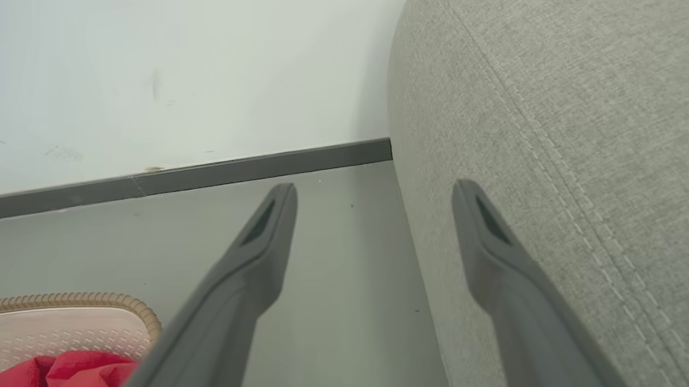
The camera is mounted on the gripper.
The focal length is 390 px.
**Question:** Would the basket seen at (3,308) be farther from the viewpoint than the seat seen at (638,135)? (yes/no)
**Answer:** Yes

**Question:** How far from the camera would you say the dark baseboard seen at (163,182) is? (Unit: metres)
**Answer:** 0.595

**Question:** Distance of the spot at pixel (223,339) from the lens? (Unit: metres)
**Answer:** 0.067

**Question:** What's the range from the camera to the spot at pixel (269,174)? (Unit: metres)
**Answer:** 0.600

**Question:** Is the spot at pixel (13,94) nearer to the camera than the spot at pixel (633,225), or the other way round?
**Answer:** spot at pixel (633,225)

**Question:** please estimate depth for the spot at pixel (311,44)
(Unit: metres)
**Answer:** 0.442

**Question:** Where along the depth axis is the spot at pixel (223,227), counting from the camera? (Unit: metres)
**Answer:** 0.560

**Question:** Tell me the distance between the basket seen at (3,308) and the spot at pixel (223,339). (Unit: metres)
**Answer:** 0.392

